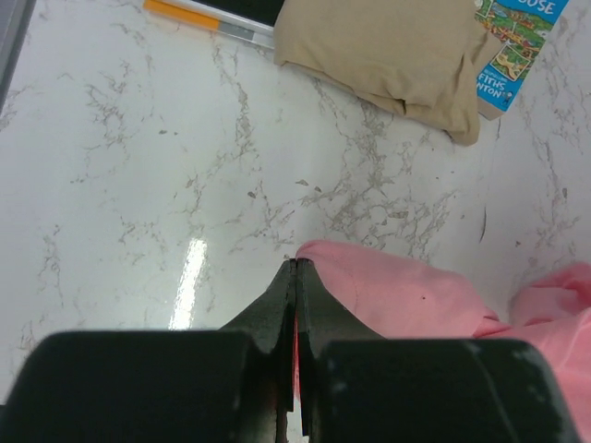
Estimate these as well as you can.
Along the camera's viewing axis, pixel x=351, y=94 is 452 mm out.
As far as I can tell, pixel x=538, y=88 is 489 mm from the camera.
Of pixel x=467, y=218 and pixel x=270, y=310, the one with the larger depth is pixel x=467, y=218.
The actual distance between pixel x=538, y=88 and pixel x=562, y=268 is close to 246 mm.
